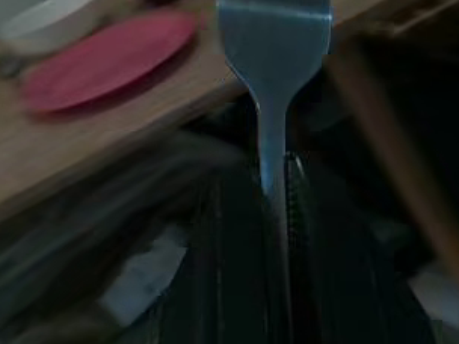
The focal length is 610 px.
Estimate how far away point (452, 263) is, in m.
0.745
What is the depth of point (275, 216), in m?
0.087
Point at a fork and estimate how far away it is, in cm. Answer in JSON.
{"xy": [272, 18], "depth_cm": 12.5}
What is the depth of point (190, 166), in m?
0.876
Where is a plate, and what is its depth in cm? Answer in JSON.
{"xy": [115, 58], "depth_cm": 71.2}
